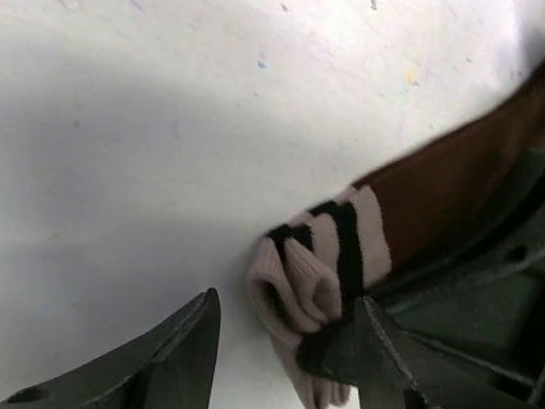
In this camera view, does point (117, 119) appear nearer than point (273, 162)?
Yes

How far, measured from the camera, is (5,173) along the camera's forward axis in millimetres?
118

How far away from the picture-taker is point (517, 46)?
0.22 meters

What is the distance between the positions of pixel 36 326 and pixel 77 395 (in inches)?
2.54

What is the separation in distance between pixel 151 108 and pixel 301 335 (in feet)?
0.29

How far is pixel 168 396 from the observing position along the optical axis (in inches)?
3.73

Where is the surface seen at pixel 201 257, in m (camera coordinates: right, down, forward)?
(-0.021, 0.016, 0.153)

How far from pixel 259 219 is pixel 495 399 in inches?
4.00

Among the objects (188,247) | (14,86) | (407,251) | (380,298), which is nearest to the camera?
(14,86)

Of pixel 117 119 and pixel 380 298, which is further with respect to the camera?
pixel 380 298

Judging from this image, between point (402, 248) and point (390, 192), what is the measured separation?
23mm

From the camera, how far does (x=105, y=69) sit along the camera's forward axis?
125 millimetres

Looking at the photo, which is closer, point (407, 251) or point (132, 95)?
point (132, 95)

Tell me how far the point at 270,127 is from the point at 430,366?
0.09 meters

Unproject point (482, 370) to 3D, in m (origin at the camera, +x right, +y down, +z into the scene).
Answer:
(0.073, 0.057, 0.165)

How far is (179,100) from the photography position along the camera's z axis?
13.7 centimetres

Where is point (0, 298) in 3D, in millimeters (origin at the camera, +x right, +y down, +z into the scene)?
(-66, 23, 124)

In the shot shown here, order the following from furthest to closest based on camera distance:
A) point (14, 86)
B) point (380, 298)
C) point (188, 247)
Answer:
point (380, 298) → point (188, 247) → point (14, 86)

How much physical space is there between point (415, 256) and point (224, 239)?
0.08m

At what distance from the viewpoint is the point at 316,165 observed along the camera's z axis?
170 millimetres

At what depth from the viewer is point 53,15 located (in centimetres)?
11.6

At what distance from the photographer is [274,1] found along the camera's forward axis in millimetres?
146

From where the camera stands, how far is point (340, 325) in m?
0.17
